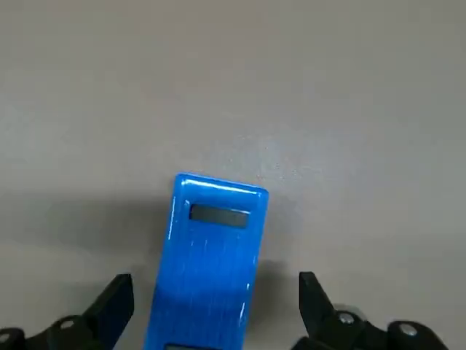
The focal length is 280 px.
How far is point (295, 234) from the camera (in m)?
0.180
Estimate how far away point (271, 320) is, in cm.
17.7
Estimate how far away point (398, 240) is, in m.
0.182
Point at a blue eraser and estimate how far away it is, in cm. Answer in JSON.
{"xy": [201, 302], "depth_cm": 14.7}
